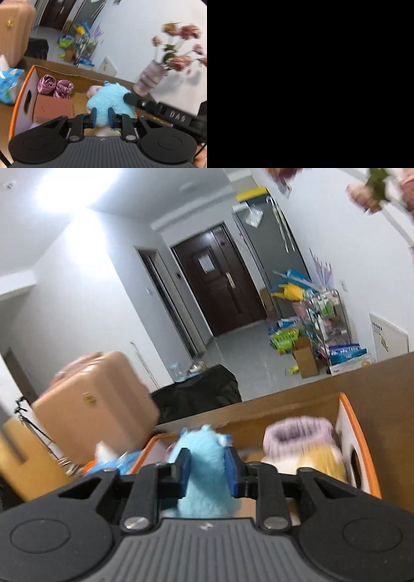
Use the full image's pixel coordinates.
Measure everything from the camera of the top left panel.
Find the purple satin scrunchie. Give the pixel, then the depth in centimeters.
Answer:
[51, 86], 24.4 centimeters

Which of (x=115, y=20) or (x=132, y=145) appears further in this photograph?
(x=115, y=20)

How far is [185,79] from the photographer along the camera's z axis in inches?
19.51

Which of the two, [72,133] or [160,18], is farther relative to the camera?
[160,18]

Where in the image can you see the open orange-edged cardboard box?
[19,95]

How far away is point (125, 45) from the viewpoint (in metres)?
1.12

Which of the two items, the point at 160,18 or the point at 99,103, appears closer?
the point at 99,103

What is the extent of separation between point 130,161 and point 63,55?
2235 mm

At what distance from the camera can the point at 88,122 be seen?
91mm

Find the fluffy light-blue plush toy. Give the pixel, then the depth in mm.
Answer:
(110,102), 150 mm

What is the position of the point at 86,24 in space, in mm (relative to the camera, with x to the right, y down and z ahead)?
(-400, -1510, 1983)

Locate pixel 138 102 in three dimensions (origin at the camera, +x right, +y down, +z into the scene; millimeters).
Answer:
(46, 21, 119)

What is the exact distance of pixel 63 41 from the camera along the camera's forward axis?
2152 millimetres

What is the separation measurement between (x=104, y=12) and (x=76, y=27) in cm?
80.8

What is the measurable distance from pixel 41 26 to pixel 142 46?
422.7 cm

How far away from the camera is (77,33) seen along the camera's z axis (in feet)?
7.19

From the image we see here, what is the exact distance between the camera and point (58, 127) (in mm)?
68

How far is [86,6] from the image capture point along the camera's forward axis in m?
1.89

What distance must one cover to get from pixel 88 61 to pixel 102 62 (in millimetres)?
434

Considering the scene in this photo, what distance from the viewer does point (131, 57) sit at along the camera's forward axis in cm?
100.4
